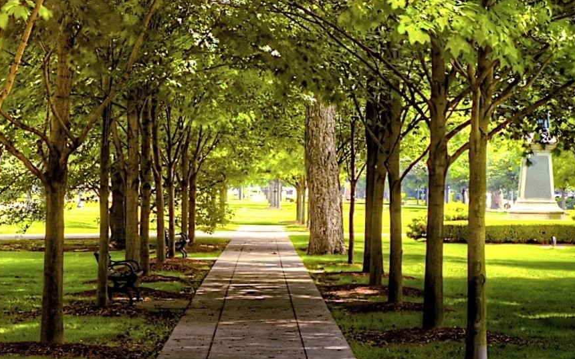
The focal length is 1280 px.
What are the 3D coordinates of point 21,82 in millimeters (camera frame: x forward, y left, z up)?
(19070, 3976, 1455)

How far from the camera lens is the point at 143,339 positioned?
53.5 feet

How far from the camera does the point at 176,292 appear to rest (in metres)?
23.7

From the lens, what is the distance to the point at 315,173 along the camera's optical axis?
3494 centimetres

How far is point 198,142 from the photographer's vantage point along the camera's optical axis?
37.3 m

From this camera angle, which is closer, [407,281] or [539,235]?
[407,281]

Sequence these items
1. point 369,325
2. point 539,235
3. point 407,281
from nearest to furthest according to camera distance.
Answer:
point 369,325, point 407,281, point 539,235

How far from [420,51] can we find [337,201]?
71.1ft

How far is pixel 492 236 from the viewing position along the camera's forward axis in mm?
52185

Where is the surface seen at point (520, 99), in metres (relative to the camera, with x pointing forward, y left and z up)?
(16.77, -3.03, 1.04)

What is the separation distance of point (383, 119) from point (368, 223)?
8.77 ft

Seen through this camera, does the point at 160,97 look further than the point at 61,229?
Yes

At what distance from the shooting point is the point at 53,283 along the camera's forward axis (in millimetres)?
14487

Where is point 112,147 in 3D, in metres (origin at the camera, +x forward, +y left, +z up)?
(34.28, 4.70, 0.85)

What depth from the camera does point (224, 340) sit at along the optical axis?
633 inches

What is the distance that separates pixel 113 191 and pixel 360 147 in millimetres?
7636

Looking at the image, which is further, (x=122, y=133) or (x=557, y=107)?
(x=122, y=133)

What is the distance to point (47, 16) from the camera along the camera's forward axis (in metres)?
13.4

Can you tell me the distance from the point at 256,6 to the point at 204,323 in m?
4.65

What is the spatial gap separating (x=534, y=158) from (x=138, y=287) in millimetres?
39024

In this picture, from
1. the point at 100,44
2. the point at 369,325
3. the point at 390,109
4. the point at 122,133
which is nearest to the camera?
the point at 100,44

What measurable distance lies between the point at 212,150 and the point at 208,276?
16.9 m

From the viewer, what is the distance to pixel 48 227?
47.7 feet
